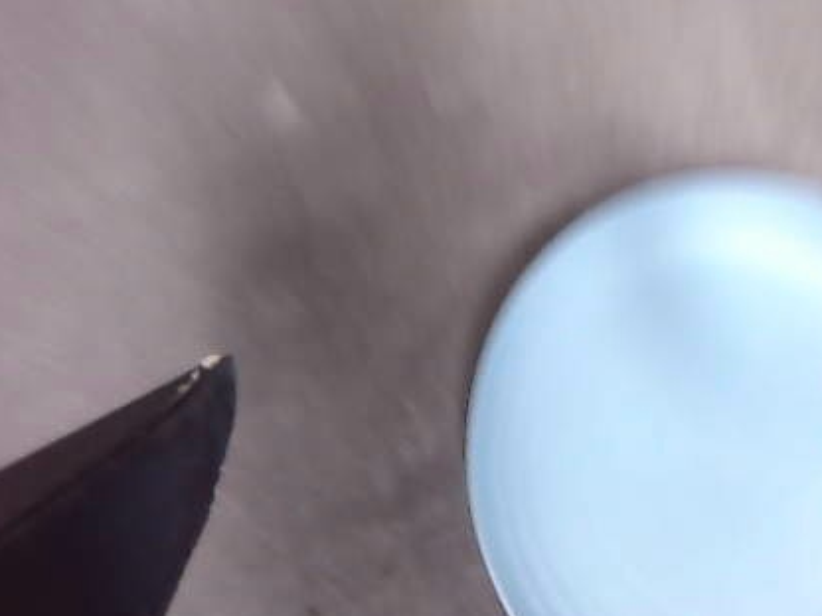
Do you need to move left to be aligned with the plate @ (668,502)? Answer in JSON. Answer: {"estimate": false}
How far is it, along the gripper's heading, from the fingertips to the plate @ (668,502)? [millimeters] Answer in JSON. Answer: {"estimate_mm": 148}
